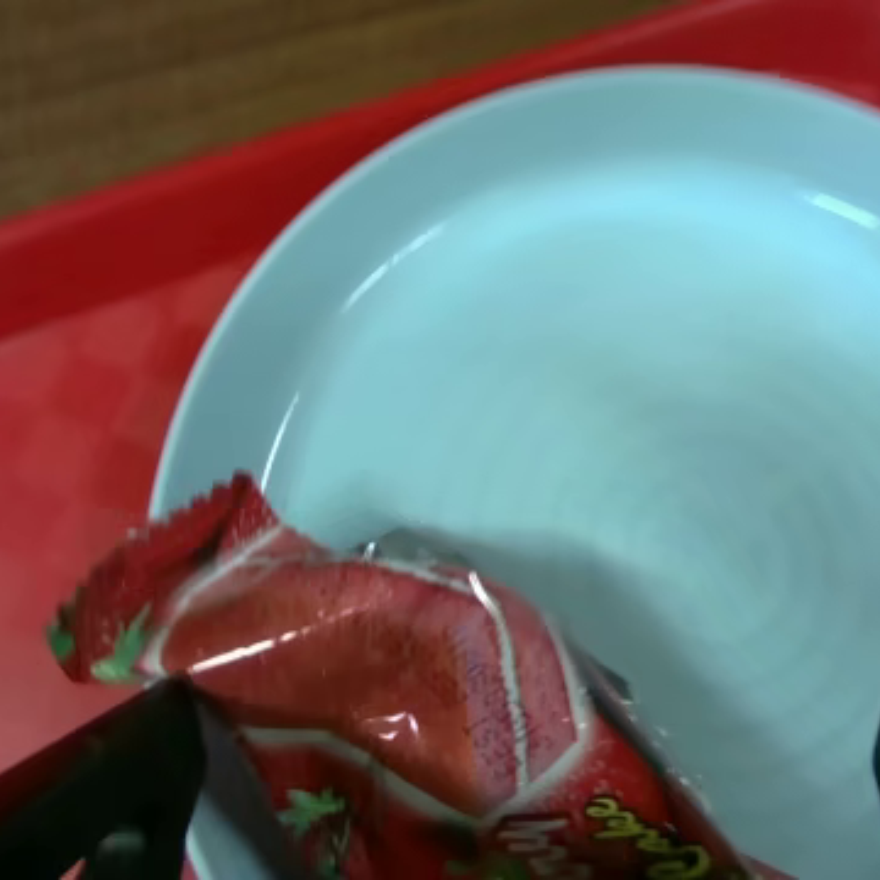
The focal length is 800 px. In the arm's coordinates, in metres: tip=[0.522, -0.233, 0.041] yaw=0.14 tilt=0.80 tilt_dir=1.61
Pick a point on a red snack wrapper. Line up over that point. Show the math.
Red snack wrapper: at (455, 759)
Where the gripper would land: (538, 723)
Offset right in the picture: about -0.011 m
Offset up in the picture: about -0.004 m
Picture right, in the arm's axes = (cos(yaw), sin(yaw)) = (cos(0.14), sin(0.14)) = (0.990, 0.140)
Picture up, in the arm's axes = (-sin(yaw), cos(yaw)) = (-0.140, 0.990)
Move = offset right * picture right + offset up * picture up = -0.011 * (0.990, 0.140) + (-0.004) * (-0.140, 0.990) = (-0.010, -0.005) m
New position = tip + move = (0.522, -0.233) + (-0.010, -0.005) = (0.512, -0.238) m
Length of the move = sqrt((-0.010)^2 + (-0.005)^2) = 0.011 m
Lined up before the move (within 0.02 m)? 0.011 < 0.02, so yes
